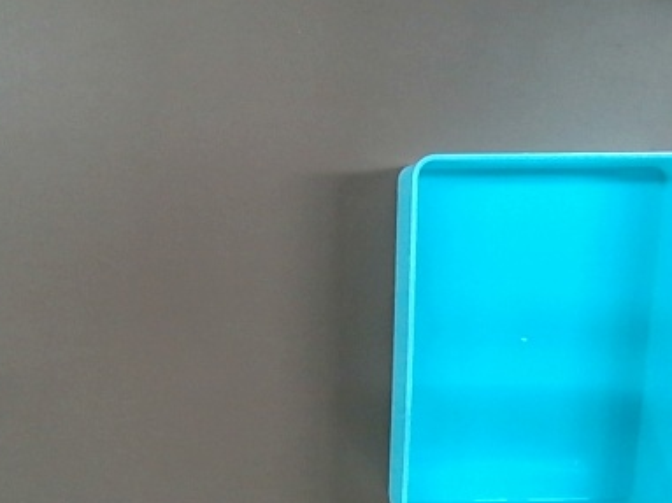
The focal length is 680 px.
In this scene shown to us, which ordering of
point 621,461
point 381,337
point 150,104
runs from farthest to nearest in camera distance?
point 621,461, point 381,337, point 150,104

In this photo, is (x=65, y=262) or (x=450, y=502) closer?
(x=65, y=262)

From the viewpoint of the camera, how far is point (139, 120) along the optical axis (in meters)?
0.54

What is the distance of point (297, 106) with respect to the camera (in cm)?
55.4

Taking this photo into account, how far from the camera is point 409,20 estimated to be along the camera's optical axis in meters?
0.55

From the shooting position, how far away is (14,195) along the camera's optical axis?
538mm

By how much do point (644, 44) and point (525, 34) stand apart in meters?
0.10

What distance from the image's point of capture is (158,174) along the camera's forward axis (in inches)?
21.63

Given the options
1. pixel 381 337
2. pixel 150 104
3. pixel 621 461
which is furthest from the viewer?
pixel 621 461

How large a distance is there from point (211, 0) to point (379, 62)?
0.14m

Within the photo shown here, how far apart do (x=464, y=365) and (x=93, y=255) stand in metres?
0.33

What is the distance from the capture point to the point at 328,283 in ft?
1.90

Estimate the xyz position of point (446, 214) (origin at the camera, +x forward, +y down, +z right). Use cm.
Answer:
(58.5, -3.0, 9.1)

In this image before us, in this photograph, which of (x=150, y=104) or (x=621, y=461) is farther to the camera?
(x=621, y=461)

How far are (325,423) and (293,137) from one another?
0.25m

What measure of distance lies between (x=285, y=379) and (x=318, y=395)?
3.3 cm

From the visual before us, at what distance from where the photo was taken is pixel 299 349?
58.4cm

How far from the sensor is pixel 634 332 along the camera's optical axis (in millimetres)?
617

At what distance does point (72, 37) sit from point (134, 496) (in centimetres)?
39.9

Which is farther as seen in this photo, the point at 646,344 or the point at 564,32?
the point at 646,344

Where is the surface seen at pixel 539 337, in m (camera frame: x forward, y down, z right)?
(0.608, 0.075, 0.174)

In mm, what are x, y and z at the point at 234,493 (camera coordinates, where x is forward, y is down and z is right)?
(598, 219, -92)

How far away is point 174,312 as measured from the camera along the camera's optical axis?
0.57 m
